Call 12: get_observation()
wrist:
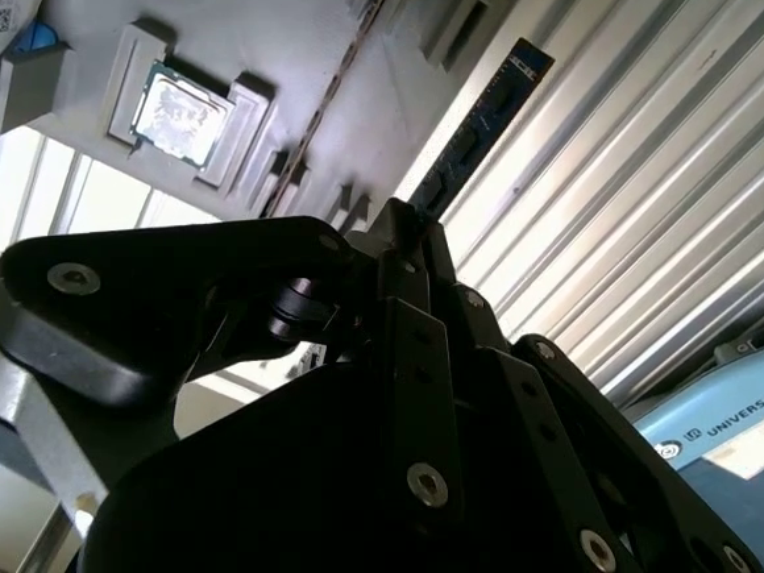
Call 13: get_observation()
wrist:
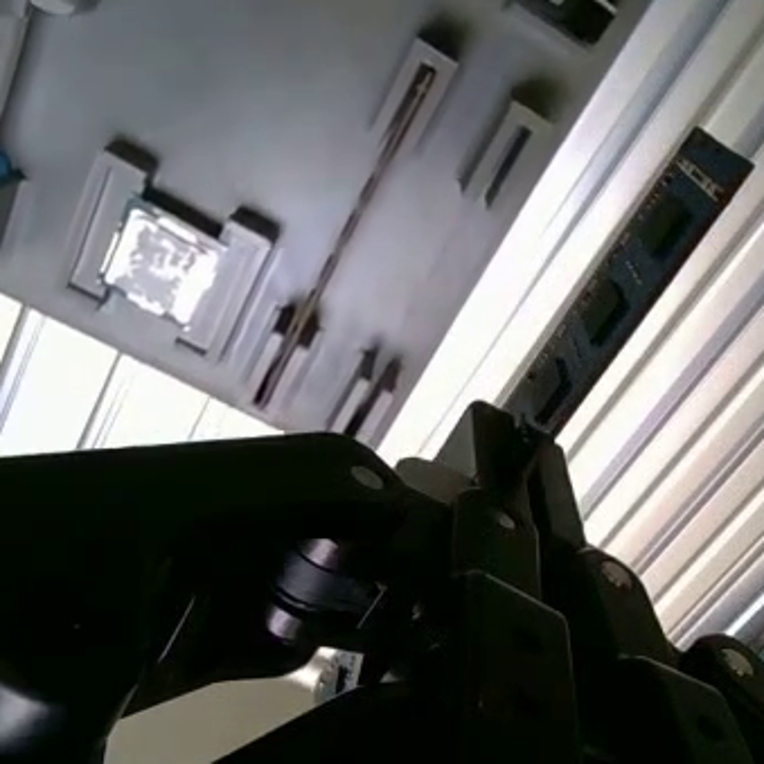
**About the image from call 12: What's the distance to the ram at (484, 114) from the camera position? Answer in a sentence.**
The ram at (484, 114) sits about 13.8 cm away.

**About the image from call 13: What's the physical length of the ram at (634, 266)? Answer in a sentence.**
I'd put the ram at (634, 266) at 5.3 cm.

